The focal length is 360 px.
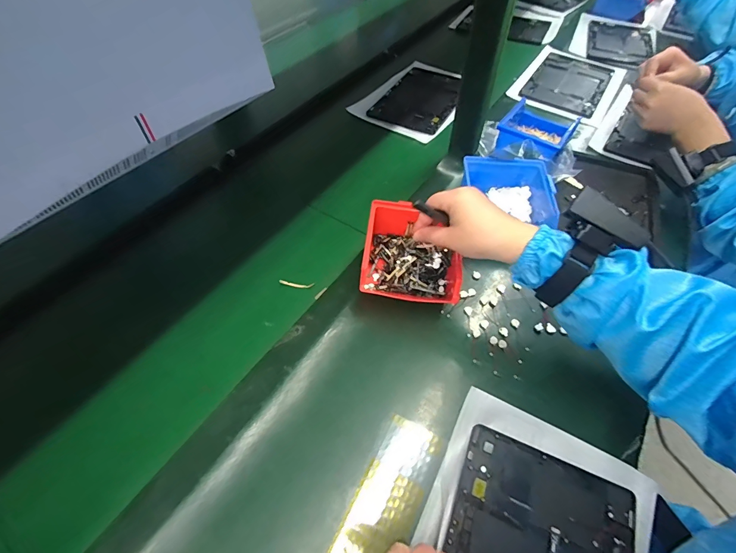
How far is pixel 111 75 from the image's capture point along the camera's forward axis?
0.425 m

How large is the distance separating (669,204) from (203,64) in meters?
0.717

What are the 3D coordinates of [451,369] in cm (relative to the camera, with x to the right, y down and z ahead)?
(9.7, 10.9, 41.6)

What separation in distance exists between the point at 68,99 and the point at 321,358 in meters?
0.410

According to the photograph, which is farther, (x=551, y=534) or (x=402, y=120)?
(x=402, y=120)

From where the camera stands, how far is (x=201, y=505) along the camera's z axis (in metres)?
0.333

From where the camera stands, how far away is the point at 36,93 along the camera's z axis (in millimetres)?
380

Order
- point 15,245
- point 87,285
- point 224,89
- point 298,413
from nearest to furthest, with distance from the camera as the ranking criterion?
point 298,413, point 224,89, point 15,245, point 87,285

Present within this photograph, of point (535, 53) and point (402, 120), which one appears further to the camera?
point (535, 53)

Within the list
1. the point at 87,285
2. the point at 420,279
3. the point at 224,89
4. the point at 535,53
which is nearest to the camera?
the point at 420,279

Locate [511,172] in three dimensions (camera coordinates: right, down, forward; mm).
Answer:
(224, -162, 556)

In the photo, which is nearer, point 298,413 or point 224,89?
point 298,413

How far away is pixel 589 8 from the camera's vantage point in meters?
0.985

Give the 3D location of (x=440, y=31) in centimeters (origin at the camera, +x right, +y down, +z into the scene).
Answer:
(21.7, -73.5, 107.2)

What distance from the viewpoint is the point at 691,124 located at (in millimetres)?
531

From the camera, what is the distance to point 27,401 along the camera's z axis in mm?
672

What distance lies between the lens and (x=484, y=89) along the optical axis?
1.743ft

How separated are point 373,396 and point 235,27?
1.794 feet

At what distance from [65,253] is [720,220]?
1.182 m

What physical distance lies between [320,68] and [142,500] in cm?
201.3

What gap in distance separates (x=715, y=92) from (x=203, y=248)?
1124 millimetres

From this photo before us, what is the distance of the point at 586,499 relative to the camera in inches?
12.92

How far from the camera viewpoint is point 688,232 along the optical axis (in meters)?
0.537
